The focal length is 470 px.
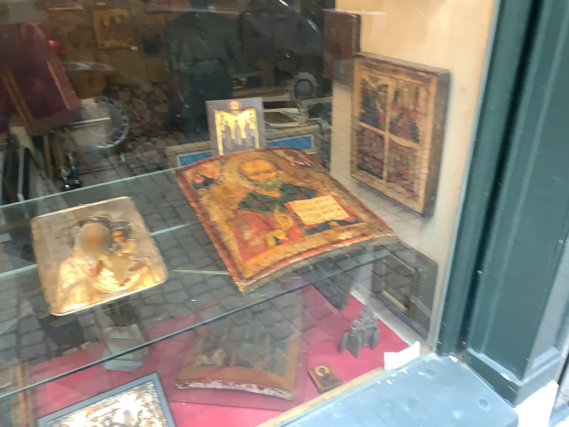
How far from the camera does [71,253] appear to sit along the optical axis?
0.69 m

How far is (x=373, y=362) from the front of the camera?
1.27 meters

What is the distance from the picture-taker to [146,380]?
1.11 m

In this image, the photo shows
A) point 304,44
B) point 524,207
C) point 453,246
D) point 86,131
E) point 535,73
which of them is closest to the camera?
point 86,131

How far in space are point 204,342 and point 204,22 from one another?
0.60 m

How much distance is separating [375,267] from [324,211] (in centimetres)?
17

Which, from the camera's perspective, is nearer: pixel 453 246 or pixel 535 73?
pixel 535 73

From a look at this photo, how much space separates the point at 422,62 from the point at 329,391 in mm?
808

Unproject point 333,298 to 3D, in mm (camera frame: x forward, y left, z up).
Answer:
(1001, -113, -178)

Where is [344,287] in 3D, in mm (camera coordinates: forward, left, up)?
(1004, -137, -155)

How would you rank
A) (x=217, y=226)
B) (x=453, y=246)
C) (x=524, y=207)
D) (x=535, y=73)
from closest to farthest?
(x=217, y=226), (x=535, y=73), (x=524, y=207), (x=453, y=246)

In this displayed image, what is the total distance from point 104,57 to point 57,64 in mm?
55

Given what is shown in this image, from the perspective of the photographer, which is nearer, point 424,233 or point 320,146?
point 320,146

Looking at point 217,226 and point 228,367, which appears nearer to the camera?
point 217,226

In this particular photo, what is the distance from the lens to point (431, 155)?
42.9 inches

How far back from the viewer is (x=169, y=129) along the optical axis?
2.20 ft

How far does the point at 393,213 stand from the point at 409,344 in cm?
37

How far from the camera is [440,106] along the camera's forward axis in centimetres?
105

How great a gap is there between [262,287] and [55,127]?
0.48 m

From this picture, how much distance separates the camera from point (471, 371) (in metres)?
1.22

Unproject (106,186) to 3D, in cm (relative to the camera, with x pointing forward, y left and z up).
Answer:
(66, 24, 4)

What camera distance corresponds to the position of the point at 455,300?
1171mm

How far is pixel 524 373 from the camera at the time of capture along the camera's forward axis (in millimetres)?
1152
